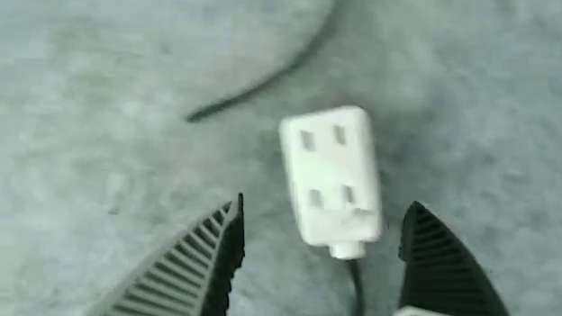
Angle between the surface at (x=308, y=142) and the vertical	89°
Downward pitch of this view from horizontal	74°
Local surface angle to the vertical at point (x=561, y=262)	90°
